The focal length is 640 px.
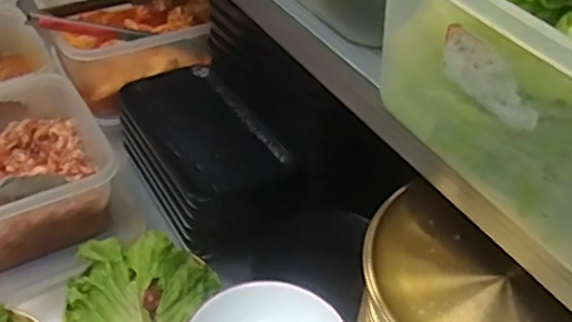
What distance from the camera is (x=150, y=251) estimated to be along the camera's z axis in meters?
0.672

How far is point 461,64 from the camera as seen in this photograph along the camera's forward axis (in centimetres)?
34.5

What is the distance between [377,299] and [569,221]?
0.512ft

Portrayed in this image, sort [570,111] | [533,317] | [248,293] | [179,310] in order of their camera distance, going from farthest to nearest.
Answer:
[179,310]
[248,293]
[533,317]
[570,111]

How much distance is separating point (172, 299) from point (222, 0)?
356 mm

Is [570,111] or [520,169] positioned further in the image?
[520,169]

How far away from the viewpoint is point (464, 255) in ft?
1.414

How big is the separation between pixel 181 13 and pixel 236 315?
0.589 m

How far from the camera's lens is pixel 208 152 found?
0.696 m

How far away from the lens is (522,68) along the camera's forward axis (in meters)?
0.316

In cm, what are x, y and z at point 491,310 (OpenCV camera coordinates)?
(12.5, 9.3, 41.9)

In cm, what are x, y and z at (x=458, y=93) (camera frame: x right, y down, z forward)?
(9.1, -3.6, 36.1)

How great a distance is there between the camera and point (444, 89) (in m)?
0.373

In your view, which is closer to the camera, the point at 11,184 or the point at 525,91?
the point at 525,91

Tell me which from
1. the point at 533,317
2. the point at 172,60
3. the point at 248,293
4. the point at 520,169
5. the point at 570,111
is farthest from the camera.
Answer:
the point at 172,60

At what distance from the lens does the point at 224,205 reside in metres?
0.679

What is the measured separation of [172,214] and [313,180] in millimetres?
163

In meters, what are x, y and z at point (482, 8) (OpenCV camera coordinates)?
(0.093, -0.074, 0.324)

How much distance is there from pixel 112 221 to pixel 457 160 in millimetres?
466

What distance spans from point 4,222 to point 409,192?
0.426m

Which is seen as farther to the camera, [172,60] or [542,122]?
[172,60]

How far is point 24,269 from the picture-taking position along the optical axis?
69.1 centimetres

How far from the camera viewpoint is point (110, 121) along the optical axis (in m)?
0.884
